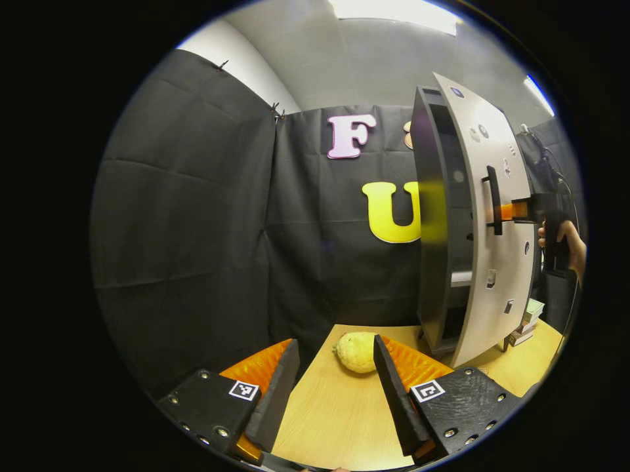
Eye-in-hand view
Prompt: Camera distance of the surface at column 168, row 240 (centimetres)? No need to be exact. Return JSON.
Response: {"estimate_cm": 60}

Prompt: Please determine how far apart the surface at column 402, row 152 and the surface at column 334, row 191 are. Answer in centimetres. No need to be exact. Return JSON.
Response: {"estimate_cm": 42}

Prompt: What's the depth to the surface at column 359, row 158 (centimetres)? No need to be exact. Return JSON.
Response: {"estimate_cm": 97}

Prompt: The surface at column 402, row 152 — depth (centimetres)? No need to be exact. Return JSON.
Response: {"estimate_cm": 91}

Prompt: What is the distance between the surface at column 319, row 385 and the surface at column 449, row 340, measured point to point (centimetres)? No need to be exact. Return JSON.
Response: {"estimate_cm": 41}

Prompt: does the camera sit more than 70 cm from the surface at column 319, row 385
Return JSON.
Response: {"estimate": false}

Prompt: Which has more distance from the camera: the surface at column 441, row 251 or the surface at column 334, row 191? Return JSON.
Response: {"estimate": "surface at column 334, row 191"}

